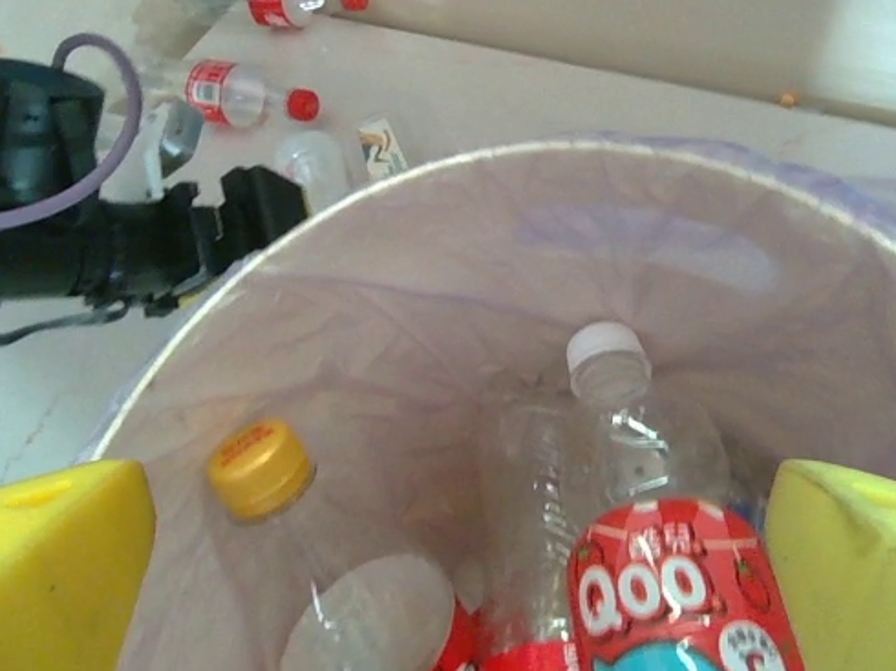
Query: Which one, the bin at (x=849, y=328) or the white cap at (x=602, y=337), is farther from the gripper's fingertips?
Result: white cap
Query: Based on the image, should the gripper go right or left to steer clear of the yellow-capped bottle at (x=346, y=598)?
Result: right
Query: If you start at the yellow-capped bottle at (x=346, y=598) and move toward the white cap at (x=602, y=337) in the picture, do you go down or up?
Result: up
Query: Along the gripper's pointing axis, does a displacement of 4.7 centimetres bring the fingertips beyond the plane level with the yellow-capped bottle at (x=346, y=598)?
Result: no
